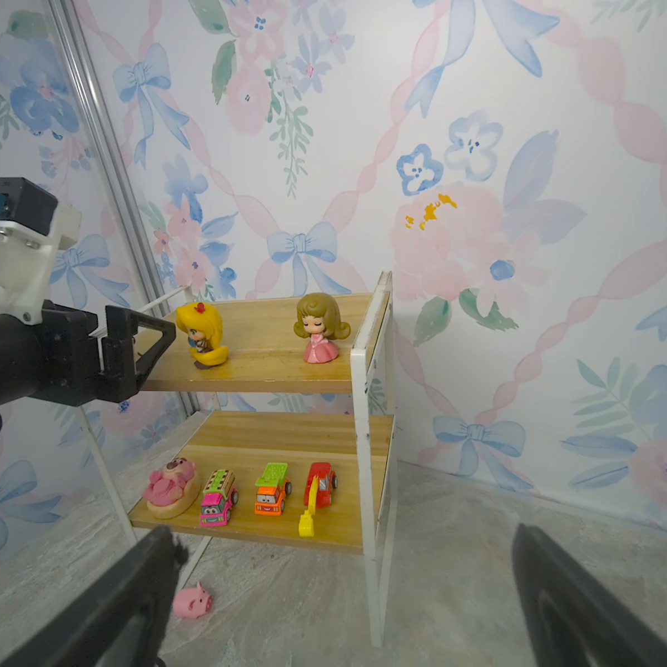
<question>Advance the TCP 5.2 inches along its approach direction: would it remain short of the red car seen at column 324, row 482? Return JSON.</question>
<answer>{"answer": true}</answer>
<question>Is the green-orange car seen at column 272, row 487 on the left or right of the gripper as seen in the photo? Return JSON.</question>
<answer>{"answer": "left"}</answer>
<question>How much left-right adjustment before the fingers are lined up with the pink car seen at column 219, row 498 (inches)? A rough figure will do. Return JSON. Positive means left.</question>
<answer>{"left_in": 5}</answer>
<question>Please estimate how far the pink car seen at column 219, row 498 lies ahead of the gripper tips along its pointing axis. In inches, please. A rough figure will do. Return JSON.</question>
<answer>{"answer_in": 9}</answer>
